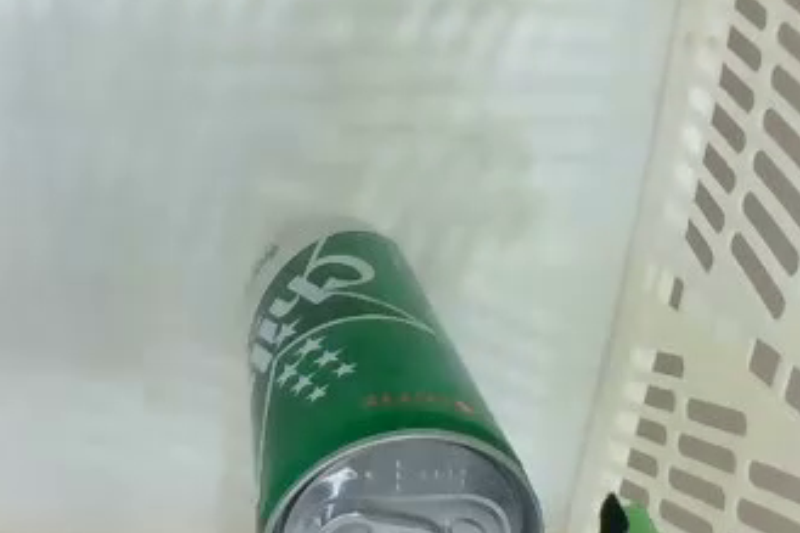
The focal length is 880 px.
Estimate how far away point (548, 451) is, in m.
0.305
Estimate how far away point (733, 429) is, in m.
0.225
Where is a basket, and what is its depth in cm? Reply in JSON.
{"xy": [720, 47], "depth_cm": 23.7}
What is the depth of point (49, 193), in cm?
24.9
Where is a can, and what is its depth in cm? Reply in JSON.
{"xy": [402, 524], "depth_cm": 15.5}
